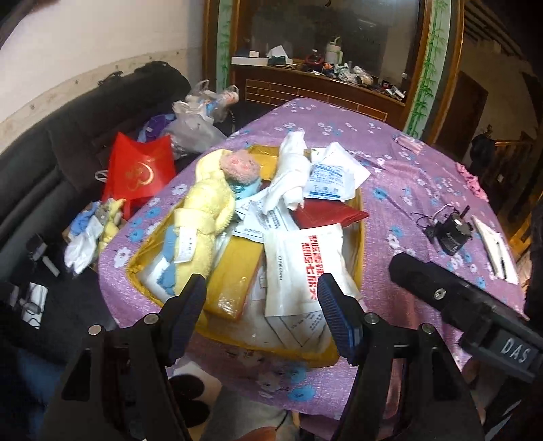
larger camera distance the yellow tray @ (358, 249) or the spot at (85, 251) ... spot at (85, 251)
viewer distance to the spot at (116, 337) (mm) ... 61
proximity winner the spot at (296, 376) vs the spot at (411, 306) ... spot at (296, 376)
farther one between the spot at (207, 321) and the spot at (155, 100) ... spot at (155, 100)
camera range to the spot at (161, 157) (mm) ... 652
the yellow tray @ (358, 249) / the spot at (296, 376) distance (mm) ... 132
